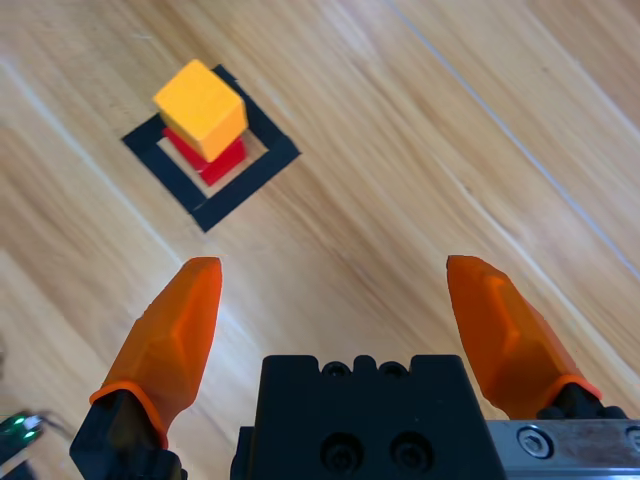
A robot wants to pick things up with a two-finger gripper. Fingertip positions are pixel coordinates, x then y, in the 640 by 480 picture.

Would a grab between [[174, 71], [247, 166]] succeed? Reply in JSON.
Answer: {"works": true}

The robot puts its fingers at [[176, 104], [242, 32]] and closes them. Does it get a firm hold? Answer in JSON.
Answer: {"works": false, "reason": "finger_hits_object"}

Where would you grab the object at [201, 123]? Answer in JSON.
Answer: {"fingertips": [[169, 70], [247, 171]]}

